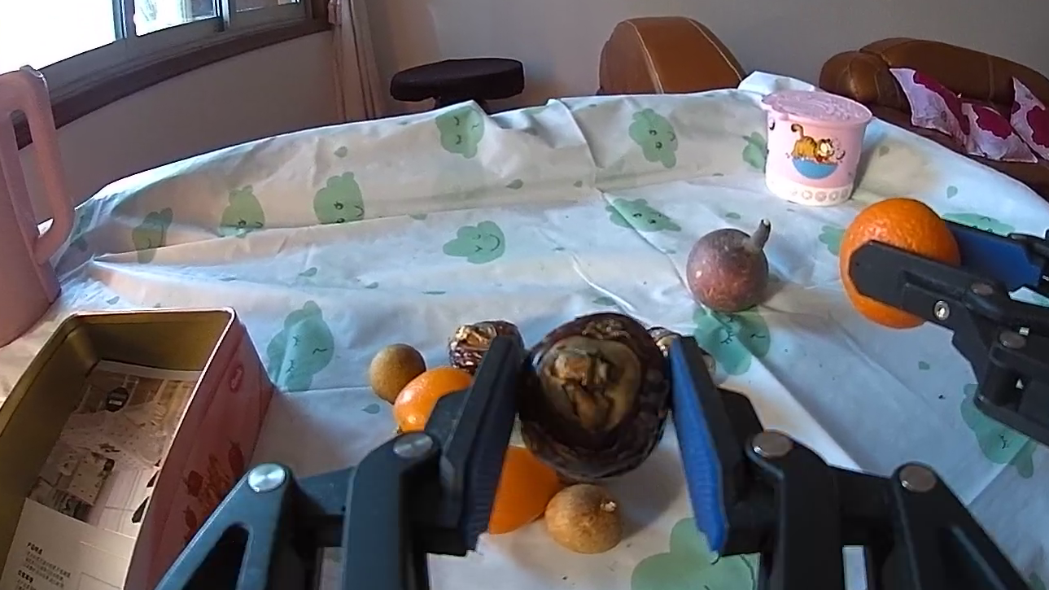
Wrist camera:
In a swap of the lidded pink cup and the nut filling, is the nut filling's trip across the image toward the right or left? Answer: right
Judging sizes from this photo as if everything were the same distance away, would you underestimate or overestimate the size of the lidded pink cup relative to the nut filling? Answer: underestimate
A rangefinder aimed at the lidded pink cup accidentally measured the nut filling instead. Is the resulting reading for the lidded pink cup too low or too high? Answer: too low
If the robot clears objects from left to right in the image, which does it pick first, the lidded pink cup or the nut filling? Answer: the nut filling
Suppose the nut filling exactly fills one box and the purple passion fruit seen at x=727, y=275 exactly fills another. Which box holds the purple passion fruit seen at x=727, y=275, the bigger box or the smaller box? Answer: the bigger box
